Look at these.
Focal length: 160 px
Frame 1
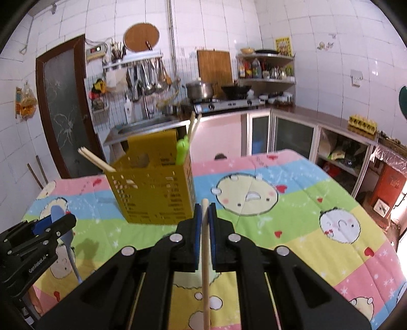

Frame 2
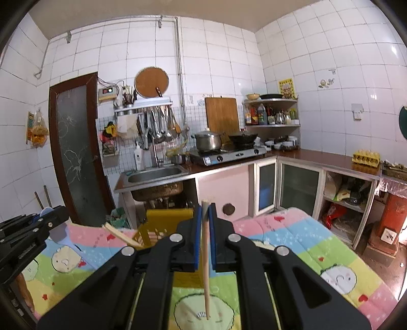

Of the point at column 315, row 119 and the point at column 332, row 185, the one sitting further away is the point at column 315, row 119.
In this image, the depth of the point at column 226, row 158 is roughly 135 centimetres.
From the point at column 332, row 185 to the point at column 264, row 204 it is 78 centimetres.
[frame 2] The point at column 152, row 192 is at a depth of 115 centimetres.
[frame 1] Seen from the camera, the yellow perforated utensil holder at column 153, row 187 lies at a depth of 25 centimetres.
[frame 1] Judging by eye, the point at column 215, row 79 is 162 centimetres from the camera.
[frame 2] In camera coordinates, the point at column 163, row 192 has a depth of 118 centimetres.
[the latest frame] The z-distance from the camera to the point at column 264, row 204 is 158 centimetres.
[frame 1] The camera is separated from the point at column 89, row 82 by 106 centimetres.
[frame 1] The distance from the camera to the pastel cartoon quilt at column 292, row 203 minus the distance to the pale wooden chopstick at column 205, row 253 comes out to 18 centimetres.
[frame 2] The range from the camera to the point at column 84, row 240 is 40 centimetres.
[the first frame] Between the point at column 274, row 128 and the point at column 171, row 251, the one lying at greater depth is the point at column 274, row 128.
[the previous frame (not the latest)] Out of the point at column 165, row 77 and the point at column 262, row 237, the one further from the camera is the point at column 165, row 77.
